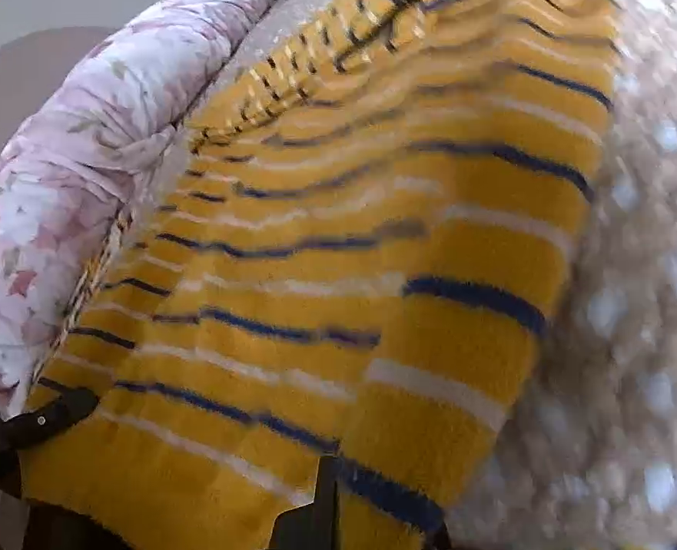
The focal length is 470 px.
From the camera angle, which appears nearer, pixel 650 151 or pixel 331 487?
pixel 331 487

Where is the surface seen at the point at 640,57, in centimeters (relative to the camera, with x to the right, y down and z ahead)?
(11.6, -9.1, 14.5)

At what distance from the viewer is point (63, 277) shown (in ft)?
2.212

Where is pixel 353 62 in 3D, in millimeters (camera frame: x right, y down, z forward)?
(10, -146, 301)

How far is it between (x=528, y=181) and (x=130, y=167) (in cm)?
77.8

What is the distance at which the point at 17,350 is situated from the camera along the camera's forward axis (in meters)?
0.622

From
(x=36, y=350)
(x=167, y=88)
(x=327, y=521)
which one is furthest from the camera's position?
(x=167, y=88)

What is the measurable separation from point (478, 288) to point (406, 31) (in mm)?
228

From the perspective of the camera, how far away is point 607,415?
0.100 m

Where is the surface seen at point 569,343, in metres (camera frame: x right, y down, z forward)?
(0.063, 0.017, 0.117)

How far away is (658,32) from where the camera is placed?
143 millimetres

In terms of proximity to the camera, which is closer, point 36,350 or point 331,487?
point 331,487

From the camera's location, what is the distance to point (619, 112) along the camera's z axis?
0.464 feet

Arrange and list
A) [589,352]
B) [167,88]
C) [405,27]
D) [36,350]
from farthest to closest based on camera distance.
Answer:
[167,88] → [36,350] → [405,27] → [589,352]

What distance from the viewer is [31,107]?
1.403 meters

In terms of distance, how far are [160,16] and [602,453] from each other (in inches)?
39.10

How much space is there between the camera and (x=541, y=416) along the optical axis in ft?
0.368

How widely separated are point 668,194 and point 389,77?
171 mm

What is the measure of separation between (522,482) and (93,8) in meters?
2.293

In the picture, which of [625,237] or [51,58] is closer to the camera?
[625,237]

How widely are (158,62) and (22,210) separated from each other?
1.159ft

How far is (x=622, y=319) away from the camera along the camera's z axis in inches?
4.30

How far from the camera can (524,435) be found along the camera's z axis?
113 mm
